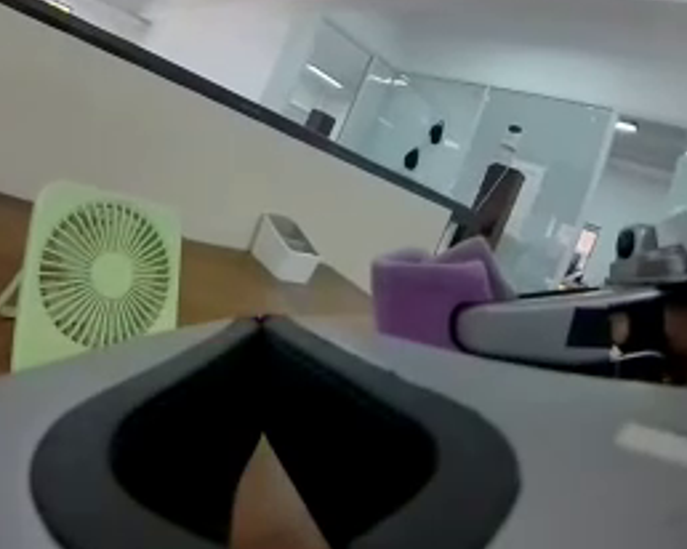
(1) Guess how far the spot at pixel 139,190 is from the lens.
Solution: Estimated at 592 mm.
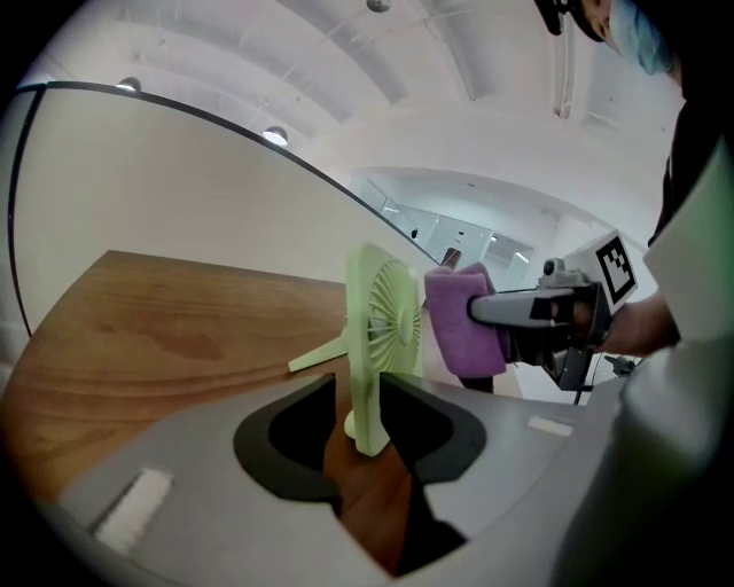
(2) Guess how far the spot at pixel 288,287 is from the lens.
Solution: Estimated at 355 mm.
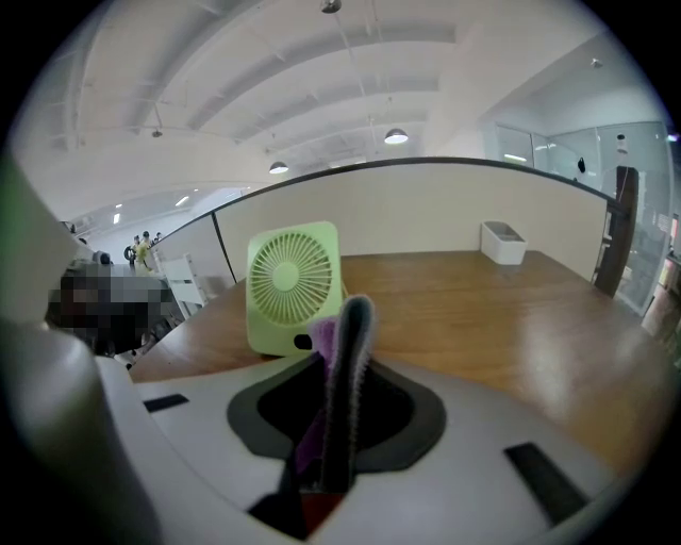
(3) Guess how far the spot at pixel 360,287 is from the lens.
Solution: Estimated at 321 mm.
